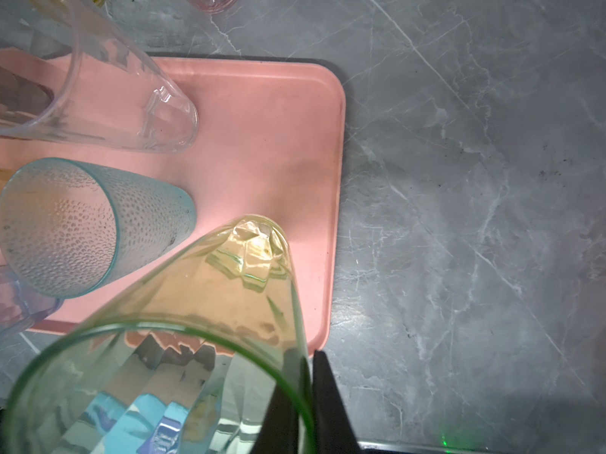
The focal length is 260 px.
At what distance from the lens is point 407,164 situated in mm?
245

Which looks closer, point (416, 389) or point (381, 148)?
point (381, 148)

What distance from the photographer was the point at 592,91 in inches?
8.92

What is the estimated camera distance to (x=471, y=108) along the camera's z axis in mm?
236

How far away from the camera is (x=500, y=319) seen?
254mm

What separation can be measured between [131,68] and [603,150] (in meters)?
0.392

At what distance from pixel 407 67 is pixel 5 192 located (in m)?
0.312

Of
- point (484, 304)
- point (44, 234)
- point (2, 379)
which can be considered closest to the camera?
point (44, 234)

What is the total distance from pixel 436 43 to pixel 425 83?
0.112 feet

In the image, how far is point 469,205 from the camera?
24.5cm

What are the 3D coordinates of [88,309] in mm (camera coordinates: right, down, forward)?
(-236, 85, 283)

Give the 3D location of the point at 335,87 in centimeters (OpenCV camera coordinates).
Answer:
(3.0, -12.2, 23.3)

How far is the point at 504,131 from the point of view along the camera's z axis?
0.236 meters

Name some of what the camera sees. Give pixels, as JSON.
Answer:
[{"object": "pale green tumbler", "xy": [199, 306]}]

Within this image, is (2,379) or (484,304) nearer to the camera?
(484,304)

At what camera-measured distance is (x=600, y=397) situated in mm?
255

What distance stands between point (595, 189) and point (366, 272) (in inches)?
8.78

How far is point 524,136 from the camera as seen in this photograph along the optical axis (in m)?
0.235
